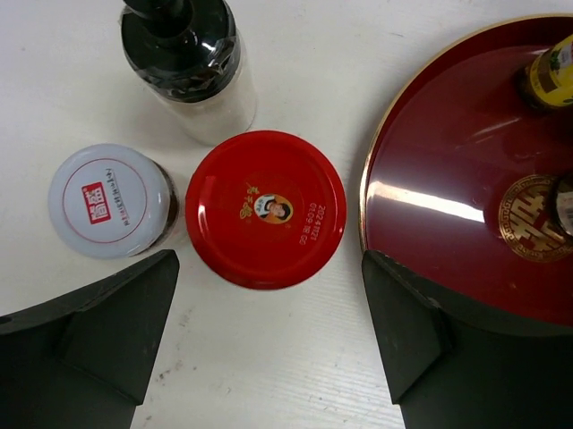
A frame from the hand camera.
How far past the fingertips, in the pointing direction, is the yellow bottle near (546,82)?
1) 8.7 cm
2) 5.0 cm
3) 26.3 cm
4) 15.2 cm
4
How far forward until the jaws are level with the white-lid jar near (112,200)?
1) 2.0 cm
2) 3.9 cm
2
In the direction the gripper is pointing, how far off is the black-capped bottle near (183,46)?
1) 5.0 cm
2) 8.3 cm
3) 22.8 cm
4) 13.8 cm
2
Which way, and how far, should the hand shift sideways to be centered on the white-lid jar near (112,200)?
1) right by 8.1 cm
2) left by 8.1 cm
2
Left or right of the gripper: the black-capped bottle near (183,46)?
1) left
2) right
1
